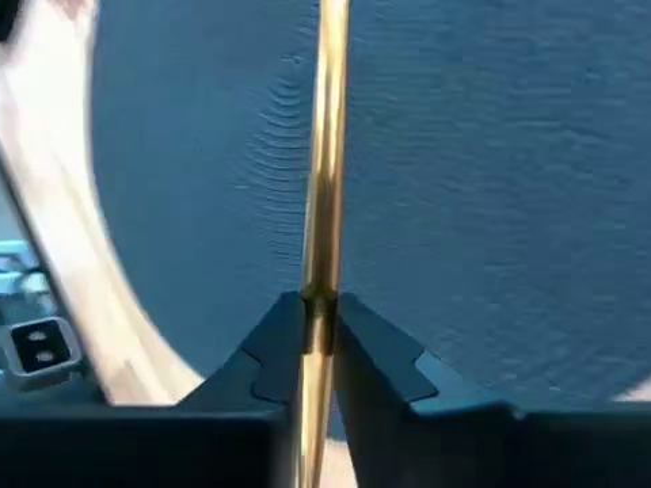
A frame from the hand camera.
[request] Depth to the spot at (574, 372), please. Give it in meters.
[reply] 0.164
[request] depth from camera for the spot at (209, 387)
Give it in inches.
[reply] 2.4
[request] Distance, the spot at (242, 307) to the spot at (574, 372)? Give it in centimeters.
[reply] 15.9
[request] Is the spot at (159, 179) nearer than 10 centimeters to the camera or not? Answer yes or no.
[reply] no
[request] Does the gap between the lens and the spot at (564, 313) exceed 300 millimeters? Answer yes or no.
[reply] no
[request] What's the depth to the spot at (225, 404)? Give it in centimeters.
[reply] 5.6
